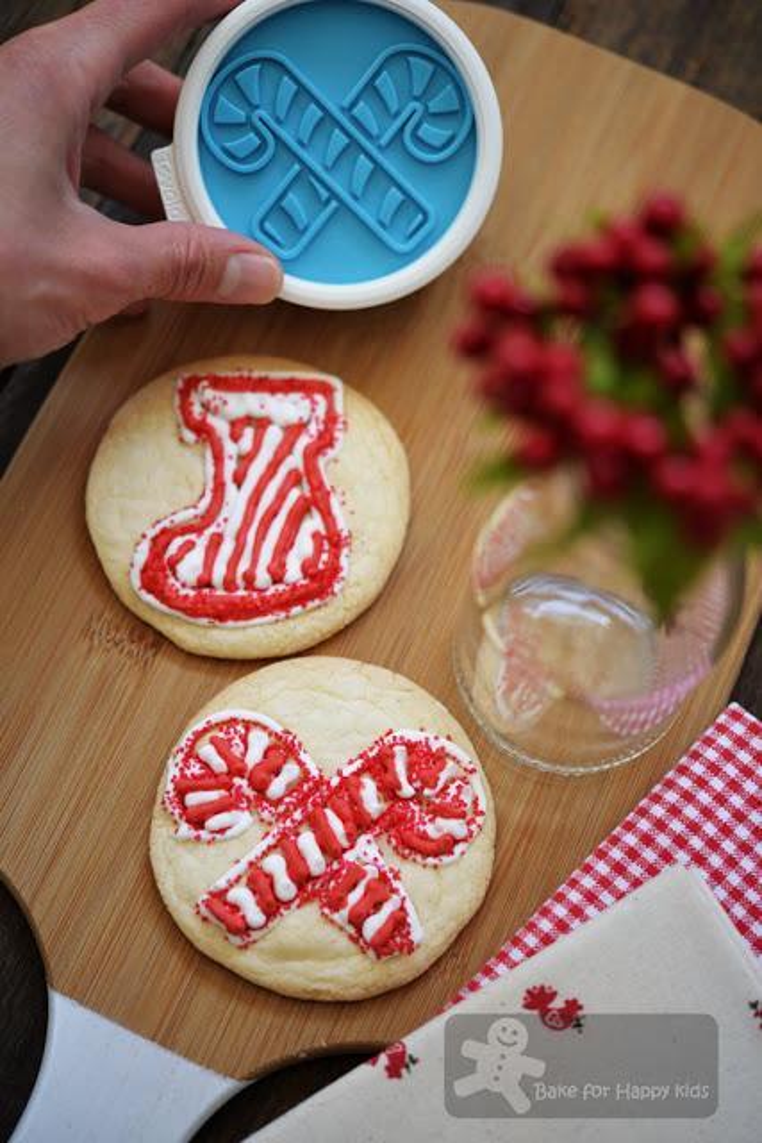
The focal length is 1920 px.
need width of the glass vase @ (579, 640)
Roughly is fine. Reply in plain English.

From the image, the width of the glass vase @ (579, 640) is estimated at 64mm.

need width of the round sugar cookie @ (322, 831)
Roughly is fine. Reply in plain English.

From the image, the width of the round sugar cookie @ (322, 831) is estimated at 73mm.

what depth is the glass vase @ (579, 640) at
Roughly is fine. Reply in plain English.

From the viewpoint of this photo, the glass vase @ (579, 640) is 404mm away.

